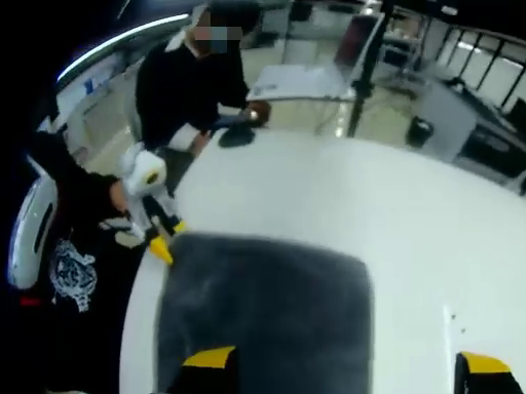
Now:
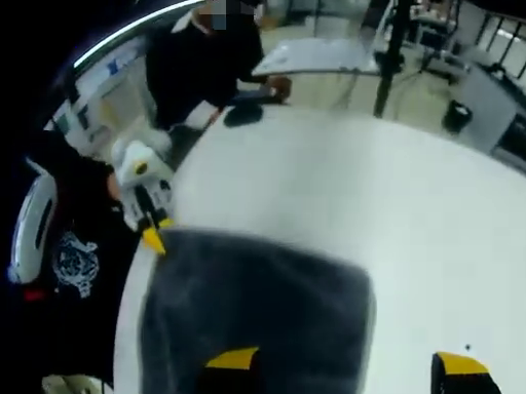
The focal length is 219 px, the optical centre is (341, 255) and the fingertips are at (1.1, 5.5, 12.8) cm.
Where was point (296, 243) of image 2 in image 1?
[299, 242]
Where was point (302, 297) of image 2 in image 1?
[311, 286]
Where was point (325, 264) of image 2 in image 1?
[326, 257]
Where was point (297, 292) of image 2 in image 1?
[307, 283]
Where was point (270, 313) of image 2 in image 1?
[285, 303]
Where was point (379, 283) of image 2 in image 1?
[375, 272]
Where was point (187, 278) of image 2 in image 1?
[204, 277]
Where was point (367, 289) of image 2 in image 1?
[365, 278]
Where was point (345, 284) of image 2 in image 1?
[346, 274]
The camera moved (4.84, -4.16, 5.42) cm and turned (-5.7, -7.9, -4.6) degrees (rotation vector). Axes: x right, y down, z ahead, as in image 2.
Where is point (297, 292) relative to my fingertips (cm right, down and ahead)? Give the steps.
Same point in image 1: (307, 283)
Lens distortion: small
Corrected for the turn = (307, 283) rotated by (5.7, 7.9, 4.6) degrees = (336, 259)
Shift in x = 336 - 297 = 39 px
Pixels from centre = 336 - 341 = -5 px
Depth = (focal length × move right - pixels from centre × move ahead) / shift = (219 × 4.84 - (-5) × 5.42) / 39 = (1059.96 - (-27.1)) / 39 = 1087.06 / 39 = 27.9 cm
Right of the camera ≈ -5.7 cm
Down from the camera ≈ 4.9 cm
Offset = (right, down, depth) - fingertips = (-5.7, 4.9, 27.9) - (1.1, 5.5, 12.8) = (-6.8, -0.6, 15.1) cm
Would closing now pinch that exact spot? no
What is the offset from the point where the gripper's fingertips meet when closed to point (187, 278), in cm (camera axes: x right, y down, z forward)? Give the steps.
Same point in image 1: (204, 277)
Lens distortion: too large to triangulate
Depth by eye ≈ 25.5 cm
Right of the camera ≈ -22.0 cm
Down from the camera ≈ 3.3 cm
Offset = (right, down, depth) - fingertips = (-22.0, 3.3, 25.5) - (1.1, 5.5, 12.8) = (-23.1, -2.2, 12.7) cm
Would closing now pinch that exact spot? no
